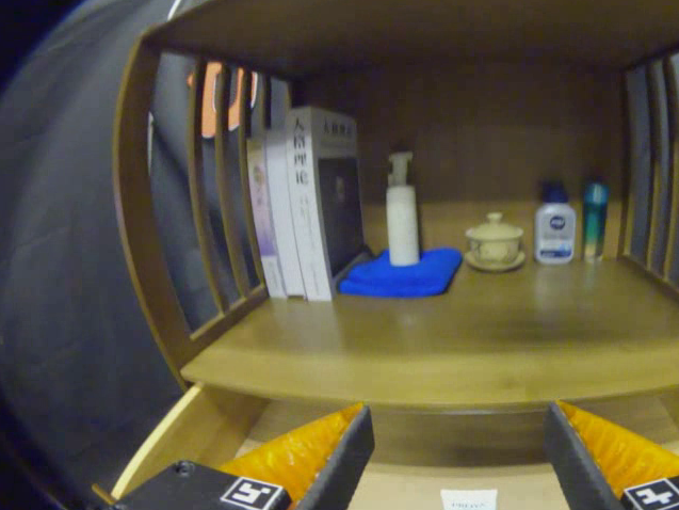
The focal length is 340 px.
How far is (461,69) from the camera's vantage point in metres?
0.40

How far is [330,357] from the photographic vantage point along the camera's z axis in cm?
26.8

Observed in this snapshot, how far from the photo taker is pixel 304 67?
0.44 meters

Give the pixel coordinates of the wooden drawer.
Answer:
(186, 425)

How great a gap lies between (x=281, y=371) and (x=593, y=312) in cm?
29.0

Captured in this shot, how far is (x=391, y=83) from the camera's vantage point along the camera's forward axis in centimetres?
44.1

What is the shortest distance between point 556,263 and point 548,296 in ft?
0.39

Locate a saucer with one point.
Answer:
(496, 268)

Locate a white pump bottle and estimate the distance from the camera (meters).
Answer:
(402, 210), 0.416 meters

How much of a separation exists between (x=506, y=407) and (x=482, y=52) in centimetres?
47.8

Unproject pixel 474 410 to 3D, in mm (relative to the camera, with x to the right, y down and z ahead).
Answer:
(77, 111, 180)

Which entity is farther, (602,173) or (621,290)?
(602,173)

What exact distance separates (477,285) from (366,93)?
0.35 metres

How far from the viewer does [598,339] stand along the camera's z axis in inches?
8.26

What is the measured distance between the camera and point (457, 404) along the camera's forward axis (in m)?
0.18

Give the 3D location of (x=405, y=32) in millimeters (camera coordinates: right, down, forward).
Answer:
(49, -334, 355)

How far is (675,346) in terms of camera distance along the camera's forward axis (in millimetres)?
165

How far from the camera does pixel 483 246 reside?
37.7cm

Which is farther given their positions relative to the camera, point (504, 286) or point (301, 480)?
point (504, 286)

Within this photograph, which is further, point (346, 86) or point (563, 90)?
point (346, 86)

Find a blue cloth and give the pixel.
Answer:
(404, 274)
